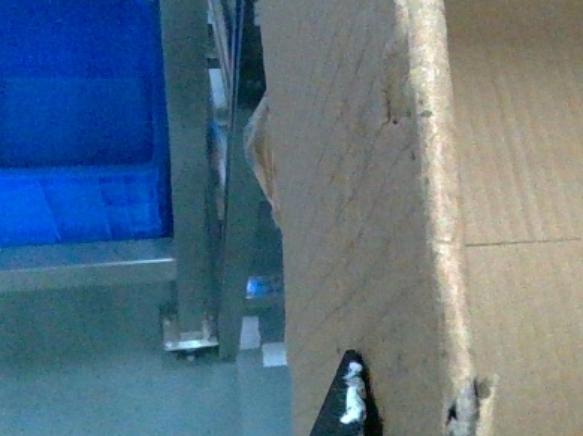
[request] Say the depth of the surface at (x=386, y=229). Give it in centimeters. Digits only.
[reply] 8.1
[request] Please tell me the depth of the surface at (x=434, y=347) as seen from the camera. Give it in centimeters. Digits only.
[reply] 6.6
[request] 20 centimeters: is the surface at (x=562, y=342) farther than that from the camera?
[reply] Yes
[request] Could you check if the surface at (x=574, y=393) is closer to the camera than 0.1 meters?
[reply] No
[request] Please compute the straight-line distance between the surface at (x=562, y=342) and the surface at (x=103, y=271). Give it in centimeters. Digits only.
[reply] 65.0
